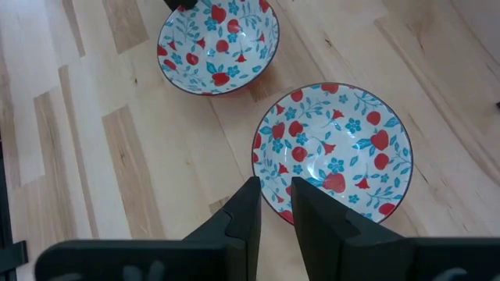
[INFO] the floral bowl at (330, 139) lateral position vs fingertips (cm; positive means right): +6.5
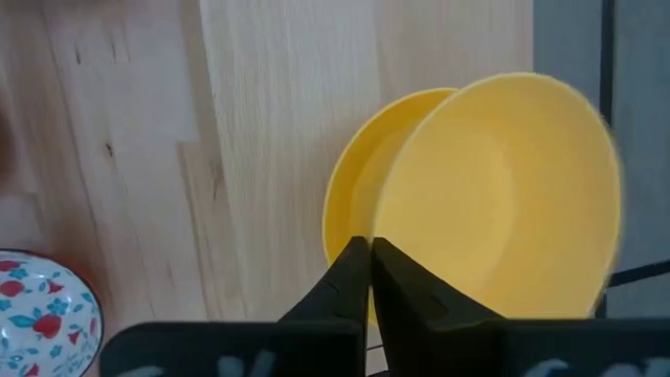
[INFO] the top floral bowl at (49, 307) lateral position vs fingertips (cm; positive means right): -25.1
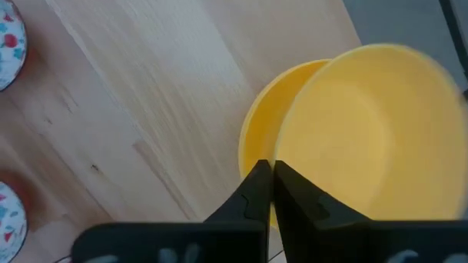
[INFO] the yellow bowl at (374, 139) lateral position vs fingertips (cm; count right as positive): +6.7
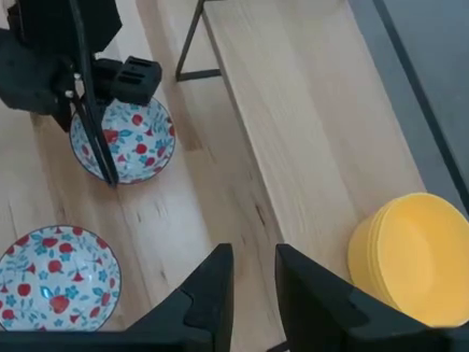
[INFO] the floral bowl at (55, 286) lateral position vs fingertips (cm; count right as positive): -19.6
